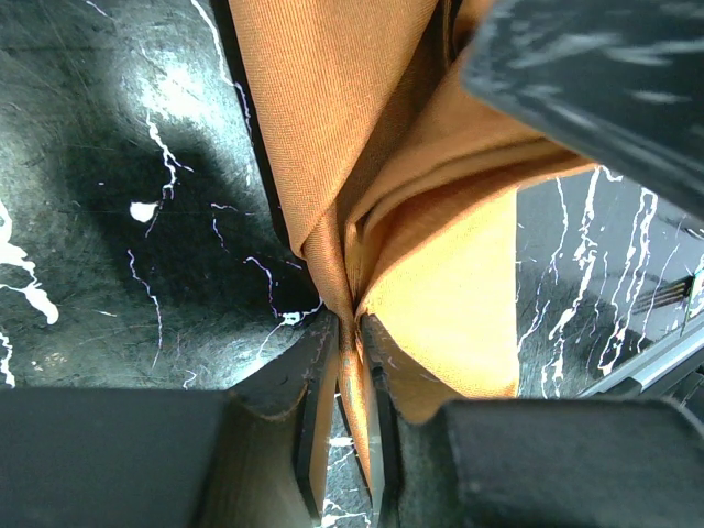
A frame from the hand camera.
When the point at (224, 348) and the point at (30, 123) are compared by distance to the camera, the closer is the point at (30, 123).
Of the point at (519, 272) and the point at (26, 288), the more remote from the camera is the point at (519, 272).
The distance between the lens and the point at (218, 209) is 4.6 inches.
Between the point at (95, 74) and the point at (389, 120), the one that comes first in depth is the point at (95, 74).
